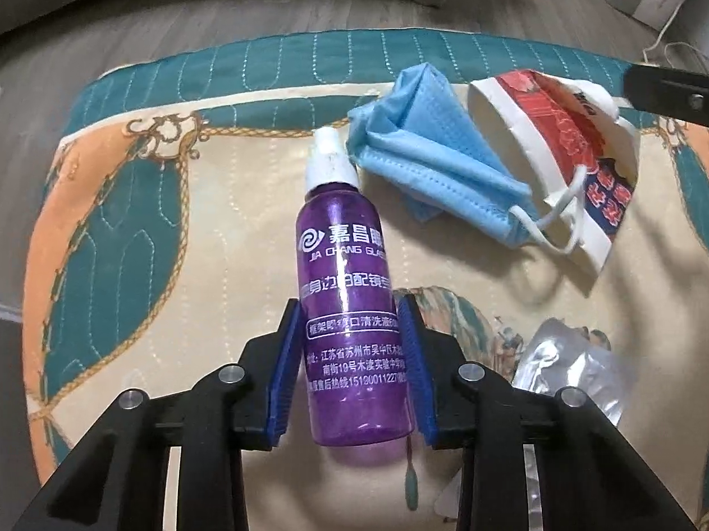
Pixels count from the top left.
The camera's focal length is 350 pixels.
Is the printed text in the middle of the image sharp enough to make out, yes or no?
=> Yes
the purple spray bottle located at x=353, y=318 how wide
[centimeters] A rough figure will do. Number only.
=> 3
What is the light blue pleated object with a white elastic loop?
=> A disposable face mask
Which object, the purple spray bottle located at x=353, y=318 or the quilted cloth located at x=128, y=212, has more distance to the camera?
=> quilted cloth
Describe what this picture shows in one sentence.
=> A black gripper reaches around a purple bottle lying on a patterned quilted cloth, with a face mask and some packaging nearby.
